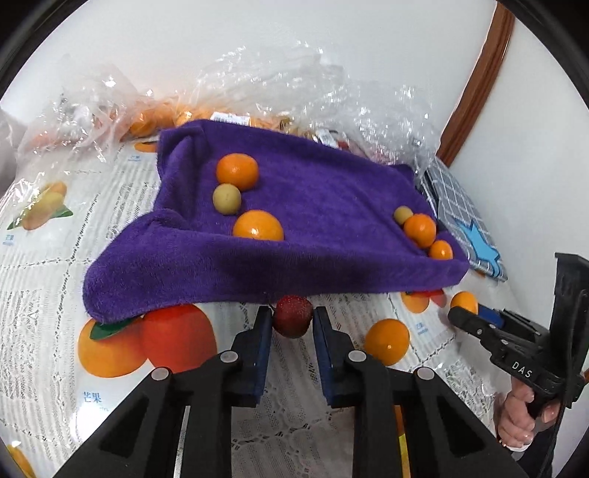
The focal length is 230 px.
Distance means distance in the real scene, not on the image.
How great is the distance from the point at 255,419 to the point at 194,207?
15.8cm

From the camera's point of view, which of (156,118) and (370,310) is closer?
(370,310)

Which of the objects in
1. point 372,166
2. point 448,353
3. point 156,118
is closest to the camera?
point 448,353

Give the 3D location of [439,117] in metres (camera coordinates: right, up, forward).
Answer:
(0.445, 0.385, 0.523)

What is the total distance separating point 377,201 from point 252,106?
0.24 metres

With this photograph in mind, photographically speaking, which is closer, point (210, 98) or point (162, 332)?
point (162, 332)

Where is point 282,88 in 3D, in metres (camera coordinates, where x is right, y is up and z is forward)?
(-0.019, 0.260, 0.329)

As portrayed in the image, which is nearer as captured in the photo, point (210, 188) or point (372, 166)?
point (210, 188)

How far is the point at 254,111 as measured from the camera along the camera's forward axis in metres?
0.31

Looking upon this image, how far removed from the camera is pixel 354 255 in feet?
0.49

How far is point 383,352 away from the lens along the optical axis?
121 millimetres

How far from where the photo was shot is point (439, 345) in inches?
6.45

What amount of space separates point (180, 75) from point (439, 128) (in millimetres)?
713

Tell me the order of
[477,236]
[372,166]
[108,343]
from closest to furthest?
1. [108,343]
2. [372,166]
3. [477,236]

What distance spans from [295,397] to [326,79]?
46.1 centimetres

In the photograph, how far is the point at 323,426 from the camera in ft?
0.31

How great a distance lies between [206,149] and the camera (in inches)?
8.94

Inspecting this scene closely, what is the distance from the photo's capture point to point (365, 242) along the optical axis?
0.22 metres

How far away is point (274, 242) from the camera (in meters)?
0.13

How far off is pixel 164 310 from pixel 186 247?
0.137ft

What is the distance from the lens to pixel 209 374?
6.5 cm

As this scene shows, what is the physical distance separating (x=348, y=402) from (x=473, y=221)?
531mm

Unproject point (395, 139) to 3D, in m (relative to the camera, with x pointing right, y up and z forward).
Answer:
(0.188, 0.189, 0.367)
